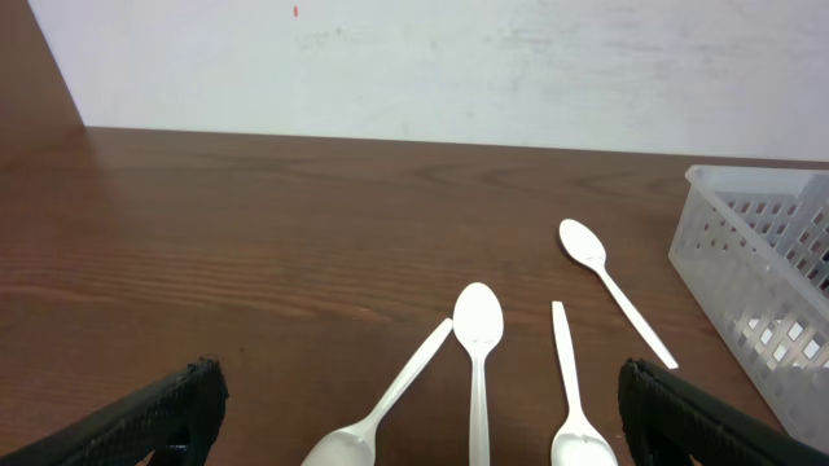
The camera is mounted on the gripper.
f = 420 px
Q: Keeping the grey container at (x=749, y=246) still, would the gripper need to go left to be in line with it?
A: No
Q: To get to the white spoon at (x=583, y=245) in this view, which way must the grey container at (x=749, y=246) slide, left or right?
A: left
Q: Is the gripper's fingertip position short of the grey container at (x=749, y=246) after moving 0.07 metres forward?
A: Yes
